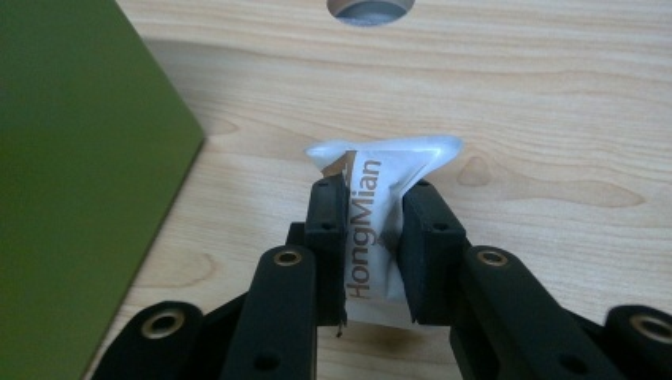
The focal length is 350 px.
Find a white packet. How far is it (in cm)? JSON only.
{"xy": [384, 167], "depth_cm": 9.2}
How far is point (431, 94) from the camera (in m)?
0.16
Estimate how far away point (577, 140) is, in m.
0.14
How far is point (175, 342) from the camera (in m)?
0.05
